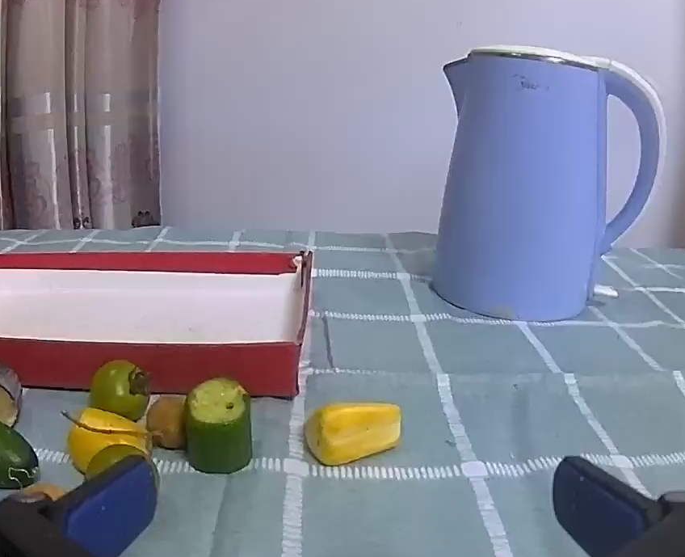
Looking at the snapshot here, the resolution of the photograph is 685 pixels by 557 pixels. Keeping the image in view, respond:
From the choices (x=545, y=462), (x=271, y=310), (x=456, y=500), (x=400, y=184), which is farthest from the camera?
(x=400, y=184)

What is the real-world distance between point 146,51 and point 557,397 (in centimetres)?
128.7

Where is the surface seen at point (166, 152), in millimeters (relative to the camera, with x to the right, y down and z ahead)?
(-432, -314, 1421)

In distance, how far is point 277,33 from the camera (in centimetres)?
128.6

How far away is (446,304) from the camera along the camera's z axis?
52.8 cm

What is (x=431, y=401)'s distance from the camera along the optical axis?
362 millimetres

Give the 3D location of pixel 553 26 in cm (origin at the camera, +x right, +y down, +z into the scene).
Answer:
(39.8, -48.5, 102.8)

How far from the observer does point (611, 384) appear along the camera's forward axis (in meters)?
0.389

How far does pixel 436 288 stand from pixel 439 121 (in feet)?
2.508

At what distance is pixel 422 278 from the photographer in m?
0.593

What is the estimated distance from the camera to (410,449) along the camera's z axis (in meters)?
0.312

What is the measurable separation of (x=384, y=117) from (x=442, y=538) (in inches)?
44.27

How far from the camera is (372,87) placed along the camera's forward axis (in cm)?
125.8

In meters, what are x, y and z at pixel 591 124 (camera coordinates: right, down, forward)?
(0.212, -0.134, 0.473)

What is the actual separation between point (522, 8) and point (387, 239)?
64.5 cm

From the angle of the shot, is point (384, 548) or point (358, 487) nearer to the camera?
point (384, 548)

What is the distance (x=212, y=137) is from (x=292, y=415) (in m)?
1.167

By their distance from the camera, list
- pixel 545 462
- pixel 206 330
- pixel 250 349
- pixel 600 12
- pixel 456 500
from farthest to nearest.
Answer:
pixel 600 12
pixel 206 330
pixel 250 349
pixel 545 462
pixel 456 500

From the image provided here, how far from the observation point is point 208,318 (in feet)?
1.503

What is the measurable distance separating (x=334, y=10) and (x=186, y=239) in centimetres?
78.5

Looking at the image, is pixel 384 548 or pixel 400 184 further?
pixel 400 184

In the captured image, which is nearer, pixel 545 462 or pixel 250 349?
pixel 545 462

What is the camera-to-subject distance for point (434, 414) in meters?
0.348
